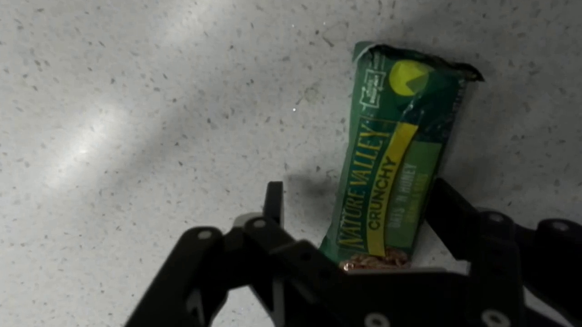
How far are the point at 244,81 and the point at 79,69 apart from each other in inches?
3.36

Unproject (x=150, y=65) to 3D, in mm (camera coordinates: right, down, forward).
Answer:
(-70, -46, 161)

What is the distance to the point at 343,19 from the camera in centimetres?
14.2

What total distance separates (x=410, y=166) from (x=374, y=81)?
0.124ft

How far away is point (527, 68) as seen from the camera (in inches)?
5.50

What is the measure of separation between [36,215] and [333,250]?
0.187m

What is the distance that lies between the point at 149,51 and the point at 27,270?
185 millimetres

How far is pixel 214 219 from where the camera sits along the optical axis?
191 mm

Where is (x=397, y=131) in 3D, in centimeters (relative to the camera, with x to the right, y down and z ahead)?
(4.1, -1.1, 13.1)

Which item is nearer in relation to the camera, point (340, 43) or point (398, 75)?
point (398, 75)

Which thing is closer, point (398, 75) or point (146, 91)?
point (398, 75)

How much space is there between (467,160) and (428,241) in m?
0.049

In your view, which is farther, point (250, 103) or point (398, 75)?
point (250, 103)

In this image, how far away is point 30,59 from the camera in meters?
0.169

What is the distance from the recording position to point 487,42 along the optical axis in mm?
138

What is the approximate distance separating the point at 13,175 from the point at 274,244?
0.188 meters

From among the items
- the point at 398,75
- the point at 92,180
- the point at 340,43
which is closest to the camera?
the point at 398,75

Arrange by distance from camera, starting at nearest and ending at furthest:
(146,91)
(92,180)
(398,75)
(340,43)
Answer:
(398,75)
(340,43)
(146,91)
(92,180)

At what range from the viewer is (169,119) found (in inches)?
6.73

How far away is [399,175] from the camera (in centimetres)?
13.8

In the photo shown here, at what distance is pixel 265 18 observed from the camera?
14.6 cm

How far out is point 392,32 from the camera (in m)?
0.141

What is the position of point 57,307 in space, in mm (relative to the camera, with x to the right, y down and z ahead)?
(-170, 106, 238)
